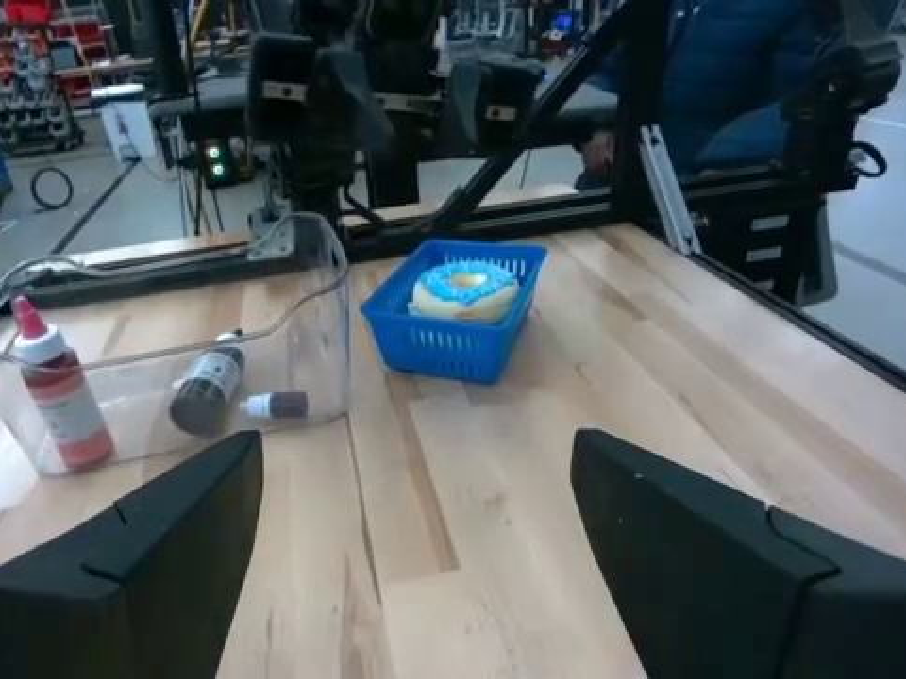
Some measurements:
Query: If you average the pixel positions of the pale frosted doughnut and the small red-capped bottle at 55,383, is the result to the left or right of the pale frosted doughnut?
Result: left
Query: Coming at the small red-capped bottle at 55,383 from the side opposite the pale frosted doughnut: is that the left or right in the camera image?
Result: left
